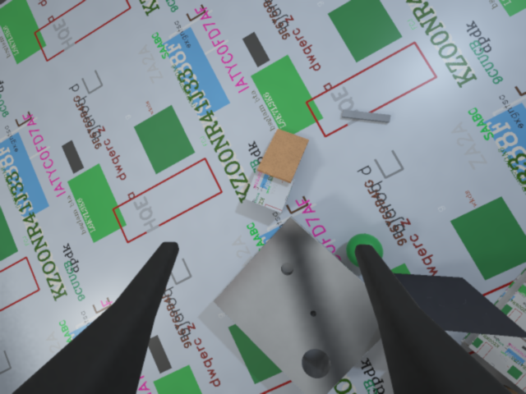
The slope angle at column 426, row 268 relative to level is 0°.
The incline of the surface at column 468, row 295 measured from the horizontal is 75°.
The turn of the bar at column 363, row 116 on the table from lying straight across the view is 9°.
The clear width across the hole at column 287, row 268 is 15 millimetres.
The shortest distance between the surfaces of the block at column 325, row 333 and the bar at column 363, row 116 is 150 millimetres.
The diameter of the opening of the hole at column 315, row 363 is 33 millimetres.
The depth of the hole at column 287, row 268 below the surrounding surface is 14 millimetres.
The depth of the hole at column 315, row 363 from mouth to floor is 35 millimetres.
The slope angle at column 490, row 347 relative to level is 0°.
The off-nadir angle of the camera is 8°.
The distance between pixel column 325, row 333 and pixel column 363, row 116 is 276 millimetres.
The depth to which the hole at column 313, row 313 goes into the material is 12 millimetres.
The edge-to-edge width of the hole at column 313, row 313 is 7 millimetres.
